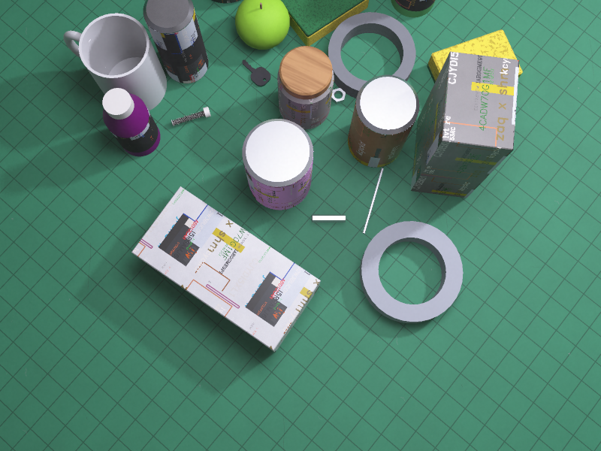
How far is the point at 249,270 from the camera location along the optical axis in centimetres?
72.3

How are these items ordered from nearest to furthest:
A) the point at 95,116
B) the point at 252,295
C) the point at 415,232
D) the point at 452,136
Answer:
the point at 452,136, the point at 252,295, the point at 415,232, the point at 95,116

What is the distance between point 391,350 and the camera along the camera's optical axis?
77.0cm

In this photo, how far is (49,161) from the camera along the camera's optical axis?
0.81 m

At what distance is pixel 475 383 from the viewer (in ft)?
2.50

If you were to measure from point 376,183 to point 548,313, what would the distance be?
0.25m

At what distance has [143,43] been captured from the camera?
794mm

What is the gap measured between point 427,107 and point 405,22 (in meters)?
0.16

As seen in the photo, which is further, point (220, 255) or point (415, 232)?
point (415, 232)

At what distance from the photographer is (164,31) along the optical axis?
708 mm

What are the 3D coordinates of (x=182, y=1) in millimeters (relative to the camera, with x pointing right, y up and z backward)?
(-124, 233, -713)

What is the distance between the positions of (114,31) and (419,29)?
1.213 ft

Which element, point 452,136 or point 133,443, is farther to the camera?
point 133,443

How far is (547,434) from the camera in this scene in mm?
752

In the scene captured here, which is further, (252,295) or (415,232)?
(415,232)

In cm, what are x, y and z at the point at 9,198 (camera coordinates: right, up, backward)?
(-34.3, 3.2, -80.4)

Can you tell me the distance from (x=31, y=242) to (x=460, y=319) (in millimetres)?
503

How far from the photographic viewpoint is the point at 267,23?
0.79 m

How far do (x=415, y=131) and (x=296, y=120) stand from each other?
148mm

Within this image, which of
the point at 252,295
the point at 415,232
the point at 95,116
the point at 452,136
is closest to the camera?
the point at 452,136

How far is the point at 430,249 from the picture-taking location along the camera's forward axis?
2.599ft

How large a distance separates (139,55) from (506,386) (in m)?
0.58

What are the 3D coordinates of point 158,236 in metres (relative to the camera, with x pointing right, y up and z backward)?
(-0.152, -0.012, -0.731)
